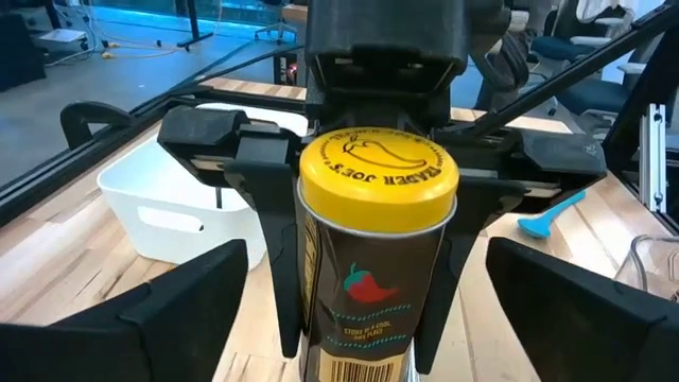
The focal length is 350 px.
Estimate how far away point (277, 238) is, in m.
0.140
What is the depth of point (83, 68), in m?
3.187
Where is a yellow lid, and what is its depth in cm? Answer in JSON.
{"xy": [378, 174], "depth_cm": 9.3}
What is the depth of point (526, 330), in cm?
8.9
